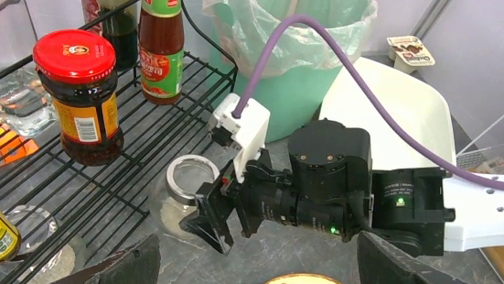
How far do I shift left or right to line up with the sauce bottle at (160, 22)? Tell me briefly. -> Best guess: 4.2 inches to the left.
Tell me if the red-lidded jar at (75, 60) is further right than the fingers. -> no
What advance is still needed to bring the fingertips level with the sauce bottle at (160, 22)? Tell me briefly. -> Still 12.3 inches.
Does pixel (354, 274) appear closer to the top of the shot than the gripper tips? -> No.
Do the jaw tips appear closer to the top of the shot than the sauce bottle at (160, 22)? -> No.
